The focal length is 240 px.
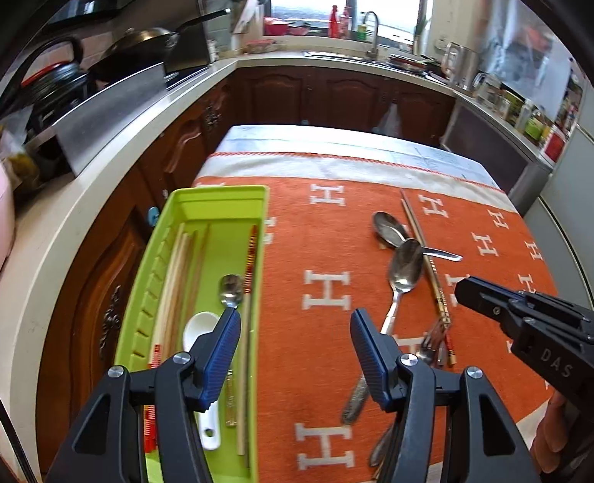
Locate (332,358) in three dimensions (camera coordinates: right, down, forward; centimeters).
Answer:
(3.2, 10.3, 18.9)

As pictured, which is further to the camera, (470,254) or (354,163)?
(354,163)

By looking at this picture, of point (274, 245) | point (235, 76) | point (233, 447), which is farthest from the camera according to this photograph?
point (235, 76)

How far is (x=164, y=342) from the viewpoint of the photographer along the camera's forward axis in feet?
0.588

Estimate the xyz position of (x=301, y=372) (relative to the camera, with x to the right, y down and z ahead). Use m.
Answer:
(0.005, 0.112, 0.180)

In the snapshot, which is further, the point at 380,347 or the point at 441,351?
the point at 441,351

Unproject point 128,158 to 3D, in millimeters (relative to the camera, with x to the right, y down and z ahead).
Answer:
(-243, -125, 264)

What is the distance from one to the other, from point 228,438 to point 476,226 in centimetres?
44.0

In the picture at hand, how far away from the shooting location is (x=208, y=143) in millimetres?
656

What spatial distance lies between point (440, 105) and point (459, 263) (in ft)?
3.721

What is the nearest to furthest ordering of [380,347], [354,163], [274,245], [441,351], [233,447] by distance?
[380,347], [233,447], [441,351], [274,245], [354,163]

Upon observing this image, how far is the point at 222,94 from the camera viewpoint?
73.0 centimetres

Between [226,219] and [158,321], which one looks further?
[226,219]

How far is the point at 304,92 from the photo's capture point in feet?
3.084

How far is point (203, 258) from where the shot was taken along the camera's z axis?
248 millimetres

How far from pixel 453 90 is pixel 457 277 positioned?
1.227m

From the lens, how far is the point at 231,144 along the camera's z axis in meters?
0.426

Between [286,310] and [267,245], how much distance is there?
3.17 inches

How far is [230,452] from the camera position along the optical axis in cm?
12.7

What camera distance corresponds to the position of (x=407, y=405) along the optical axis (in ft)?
0.168

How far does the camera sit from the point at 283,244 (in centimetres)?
26.8

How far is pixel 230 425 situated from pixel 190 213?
0.242m

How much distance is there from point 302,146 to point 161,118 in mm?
275
